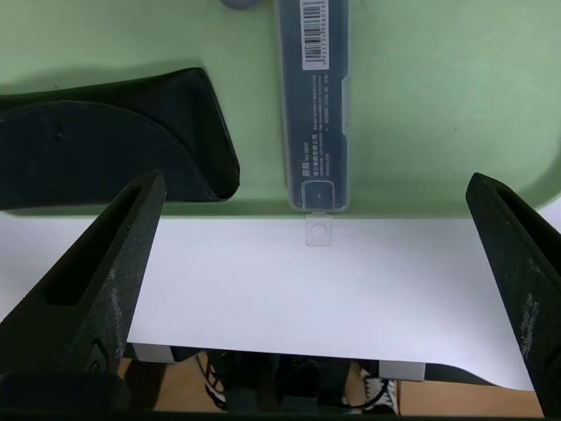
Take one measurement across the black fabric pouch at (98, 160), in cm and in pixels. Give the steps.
Physical size ≈ 6.7 cm
Edges: (95, 85), (100, 204)
Size in pixels = √((100 − 95)² + (204 − 85)²) = 119 px
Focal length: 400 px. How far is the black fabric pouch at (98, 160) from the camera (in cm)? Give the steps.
Depth = focal length × physical size ÷ size in pixels = 400 × 6.7 ÷ 119 = 22.5 cm
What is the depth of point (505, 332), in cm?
28.1
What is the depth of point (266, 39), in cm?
21.0
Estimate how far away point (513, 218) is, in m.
0.10
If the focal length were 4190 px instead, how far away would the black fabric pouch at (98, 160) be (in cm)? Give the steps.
Depth = focal length × physical size ÷ size in pixels = 4190 × 6.7 ÷ 119 = 235.9 cm
